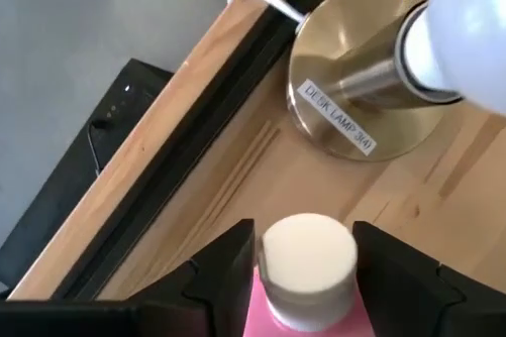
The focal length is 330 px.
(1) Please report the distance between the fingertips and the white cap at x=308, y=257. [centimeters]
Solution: About 2.1 centimeters
